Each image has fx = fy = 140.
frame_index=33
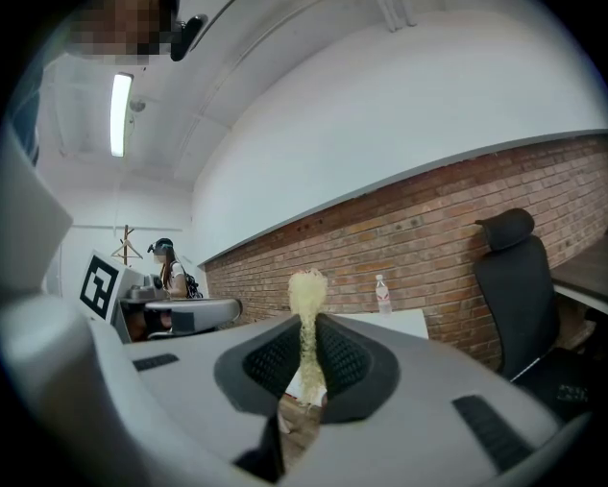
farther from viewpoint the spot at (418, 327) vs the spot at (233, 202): the spot at (233, 202)
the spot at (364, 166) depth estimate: 63.8 cm
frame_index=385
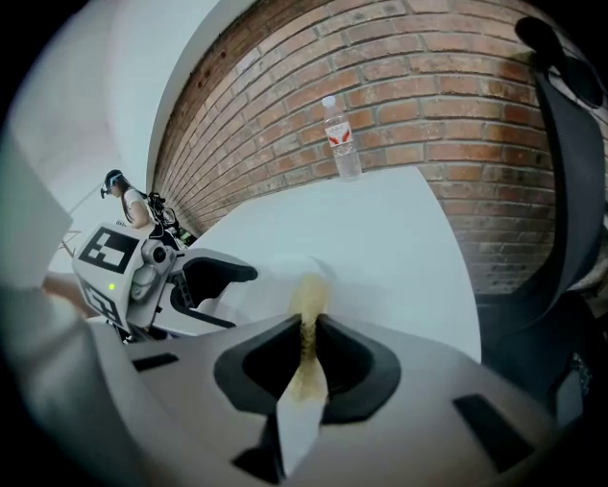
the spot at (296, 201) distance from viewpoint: 42.1 cm
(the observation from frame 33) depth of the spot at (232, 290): 171.2 cm
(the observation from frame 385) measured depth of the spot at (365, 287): 14.0 cm
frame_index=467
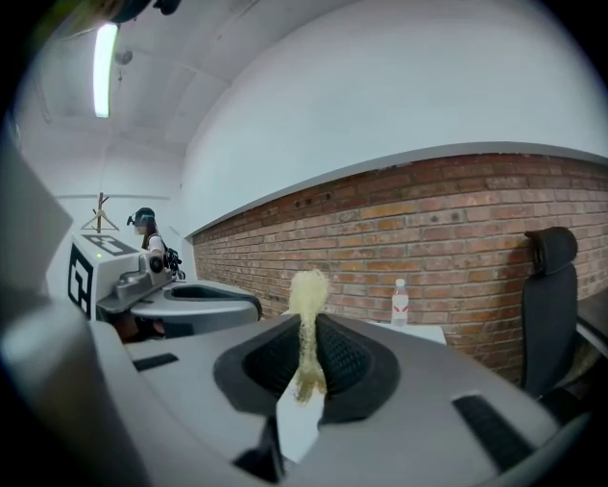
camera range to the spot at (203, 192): 136.5 cm
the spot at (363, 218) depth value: 59.8 cm
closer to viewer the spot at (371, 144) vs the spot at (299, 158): the spot at (371, 144)
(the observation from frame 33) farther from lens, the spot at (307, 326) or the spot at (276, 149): the spot at (276, 149)
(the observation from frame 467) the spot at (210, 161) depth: 123.4 cm
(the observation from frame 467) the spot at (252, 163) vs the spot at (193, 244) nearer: the spot at (252, 163)
